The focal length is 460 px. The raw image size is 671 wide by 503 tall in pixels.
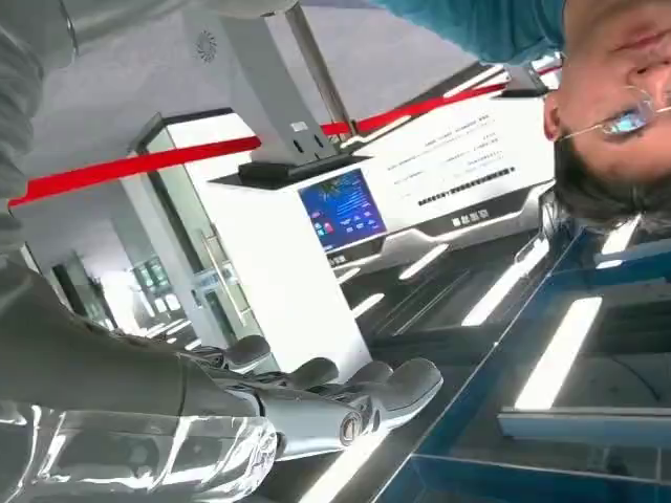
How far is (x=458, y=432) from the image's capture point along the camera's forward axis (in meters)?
2.58

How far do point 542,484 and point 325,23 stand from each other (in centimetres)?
289.9

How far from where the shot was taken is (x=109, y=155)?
139.18 inches

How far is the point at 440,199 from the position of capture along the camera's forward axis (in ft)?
22.58

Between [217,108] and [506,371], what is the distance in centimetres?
288.8

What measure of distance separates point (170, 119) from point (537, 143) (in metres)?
4.69

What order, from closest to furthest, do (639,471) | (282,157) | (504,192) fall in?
(282,157) < (639,471) < (504,192)

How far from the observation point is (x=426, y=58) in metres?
4.81

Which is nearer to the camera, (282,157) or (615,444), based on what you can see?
(282,157)

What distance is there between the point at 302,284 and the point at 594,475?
2.28 m

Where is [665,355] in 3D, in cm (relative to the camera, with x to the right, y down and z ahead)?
(209.3, 66.4, 288.1)

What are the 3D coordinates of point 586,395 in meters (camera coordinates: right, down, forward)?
(1.534, 0.884, 2.771)

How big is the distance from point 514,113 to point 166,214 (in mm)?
4669

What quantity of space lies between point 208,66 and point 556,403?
2.37m

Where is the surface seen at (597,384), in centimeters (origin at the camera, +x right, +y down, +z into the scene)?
(162.9, 82.8, 282.4)

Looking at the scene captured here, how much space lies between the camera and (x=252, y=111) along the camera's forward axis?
139.1cm

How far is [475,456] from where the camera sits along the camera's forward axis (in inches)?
96.82

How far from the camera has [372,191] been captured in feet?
24.45

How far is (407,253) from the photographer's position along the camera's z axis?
6850 millimetres

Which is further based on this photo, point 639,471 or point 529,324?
point 529,324

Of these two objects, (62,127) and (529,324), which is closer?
(62,127)

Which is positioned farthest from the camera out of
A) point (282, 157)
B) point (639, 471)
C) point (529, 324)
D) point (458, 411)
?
point (529, 324)

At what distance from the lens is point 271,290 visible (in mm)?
3435
